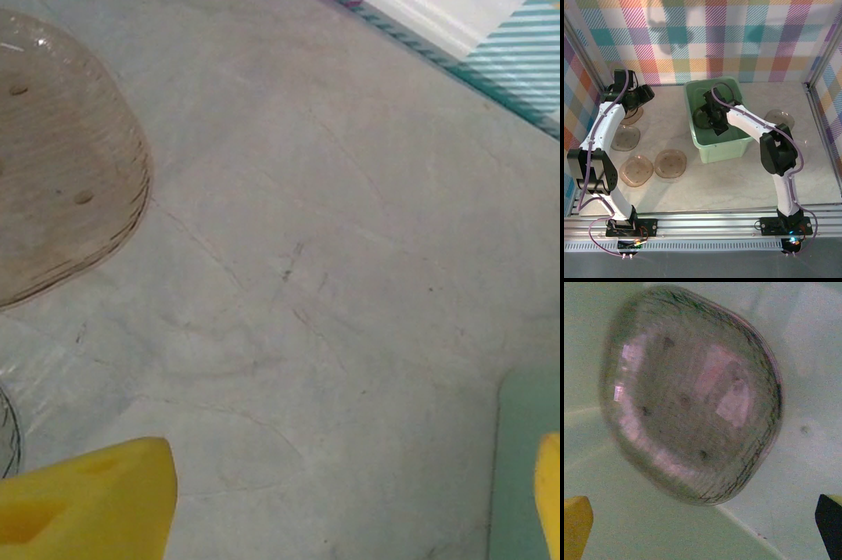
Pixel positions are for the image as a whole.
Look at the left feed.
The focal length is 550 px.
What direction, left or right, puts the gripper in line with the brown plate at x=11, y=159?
The lateral correction needed for the brown plate at x=11, y=159 is to the left.
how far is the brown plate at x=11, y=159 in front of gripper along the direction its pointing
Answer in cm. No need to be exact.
The brown plate at x=11, y=159 lies ahead of the gripper tips, along the gripper axis, by 20 centimetres.
